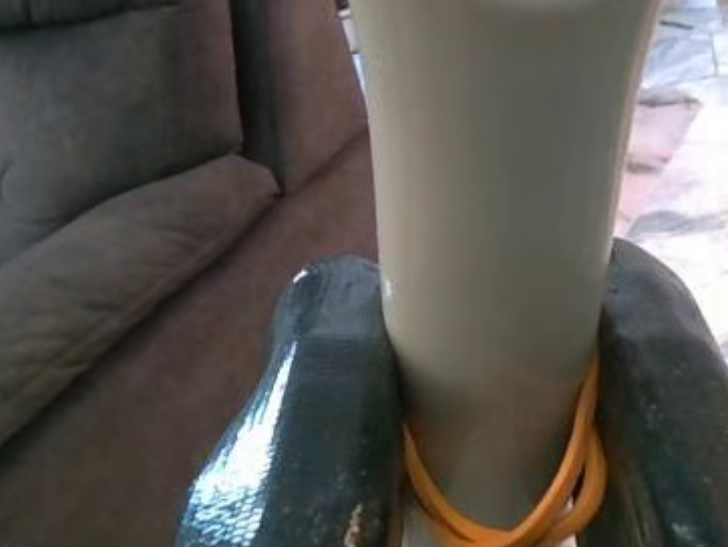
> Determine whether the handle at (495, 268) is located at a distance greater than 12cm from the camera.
no
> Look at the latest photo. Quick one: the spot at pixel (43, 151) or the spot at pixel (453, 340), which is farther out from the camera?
the spot at pixel (43, 151)
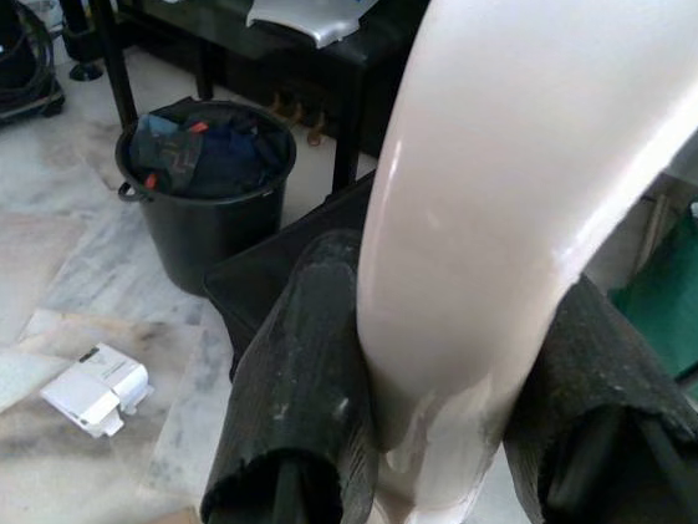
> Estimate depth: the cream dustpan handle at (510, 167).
about 6.4cm
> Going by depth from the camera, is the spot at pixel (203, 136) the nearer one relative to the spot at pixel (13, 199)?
yes
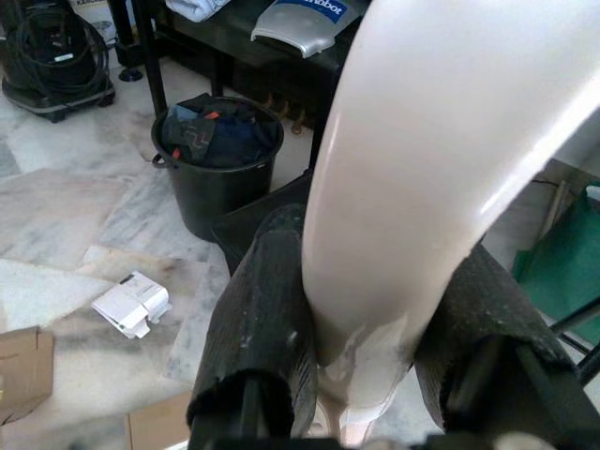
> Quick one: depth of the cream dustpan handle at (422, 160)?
about 7.1cm
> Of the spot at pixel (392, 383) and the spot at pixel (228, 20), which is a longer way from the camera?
the spot at pixel (228, 20)
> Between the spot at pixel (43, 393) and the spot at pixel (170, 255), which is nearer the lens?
the spot at pixel (43, 393)
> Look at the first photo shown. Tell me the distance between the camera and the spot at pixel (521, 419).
about 7.3cm
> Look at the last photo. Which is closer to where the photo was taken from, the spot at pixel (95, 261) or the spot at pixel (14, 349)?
the spot at pixel (14, 349)
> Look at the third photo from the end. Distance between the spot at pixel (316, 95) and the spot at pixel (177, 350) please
about 33.7cm
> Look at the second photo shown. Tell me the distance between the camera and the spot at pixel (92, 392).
about 75.0cm
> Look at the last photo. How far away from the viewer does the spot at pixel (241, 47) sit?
about 81.3cm
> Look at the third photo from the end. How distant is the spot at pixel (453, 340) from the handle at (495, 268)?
about 0.9cm
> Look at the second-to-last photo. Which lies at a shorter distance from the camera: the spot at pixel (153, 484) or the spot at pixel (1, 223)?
the spot at pixel (153, 484)
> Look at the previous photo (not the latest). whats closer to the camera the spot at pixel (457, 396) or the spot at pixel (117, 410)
the spot at pixel (457, 396)
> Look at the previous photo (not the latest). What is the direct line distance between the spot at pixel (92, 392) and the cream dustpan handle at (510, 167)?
about 82.1cm
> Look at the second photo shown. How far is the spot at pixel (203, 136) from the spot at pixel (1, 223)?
about 53.5cm
